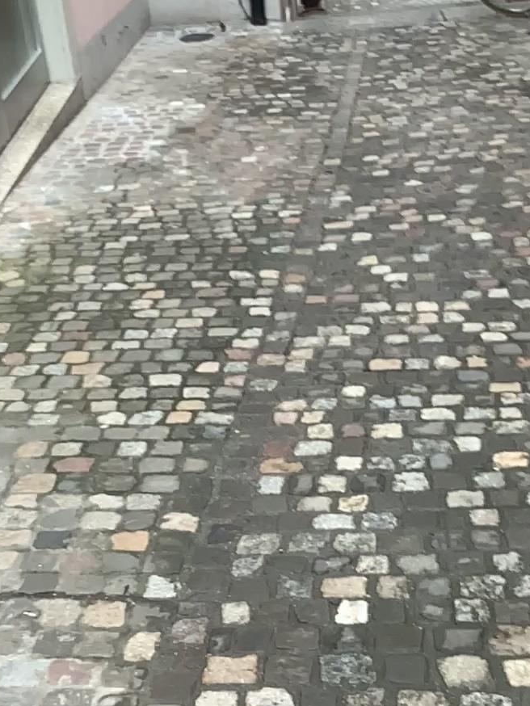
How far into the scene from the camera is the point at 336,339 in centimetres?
413

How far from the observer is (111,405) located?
3739 mm

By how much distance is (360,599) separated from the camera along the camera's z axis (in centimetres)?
277

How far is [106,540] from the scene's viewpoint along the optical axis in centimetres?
305

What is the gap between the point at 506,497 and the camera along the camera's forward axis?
10.3ft

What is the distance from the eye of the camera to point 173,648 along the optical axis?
104 inches

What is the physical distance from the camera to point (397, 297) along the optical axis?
4439 millimetres

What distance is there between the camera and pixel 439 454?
3371mm

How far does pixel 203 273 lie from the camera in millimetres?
4820
